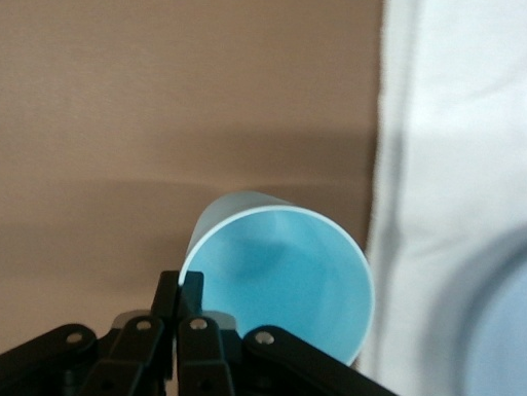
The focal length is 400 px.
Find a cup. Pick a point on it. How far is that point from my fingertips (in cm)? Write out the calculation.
Where the fingertips would meet: pixel (180, 310), depth ≈ 16.4 cm
Cup: pixel (278, 263), depth ≈ 22.2 cm
Ahead = object depth - fingertip depth = 22.2 - 16.4 = 5.8 cm
Right of the fingertips ≈ 5.1 cm
Down from the fingertips ≈ -0.4 cm
Distance = √(ahead² + right² + down²) = √(5.8² + 5.1² + (-0.4)²) = 7.7 cm
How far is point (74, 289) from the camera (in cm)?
26.6
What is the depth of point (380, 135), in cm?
25.8
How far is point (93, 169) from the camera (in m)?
0.259
